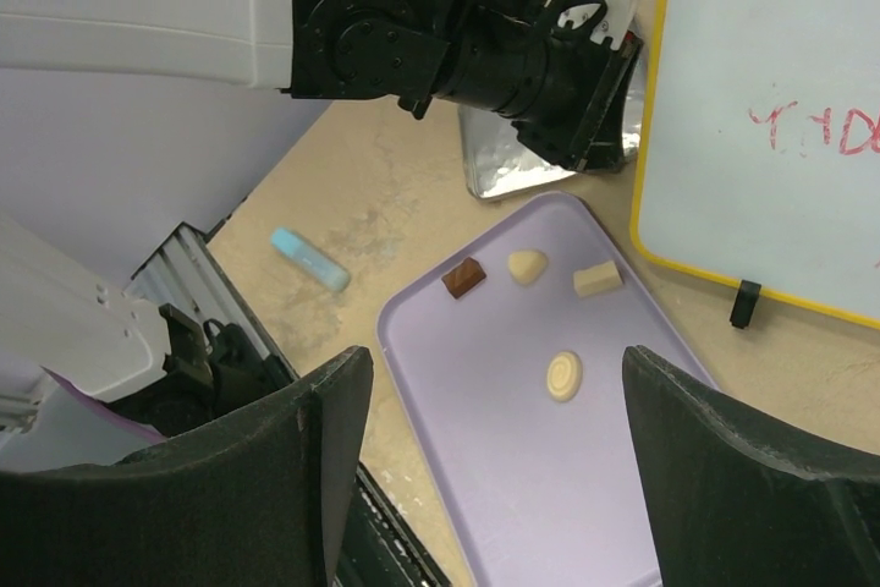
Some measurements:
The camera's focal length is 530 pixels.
Robot, how far are your fingertips from the tray at (529,457)?
Options: 44.5 inches | 10.9 inches | 22.0 inches
10.9 inches
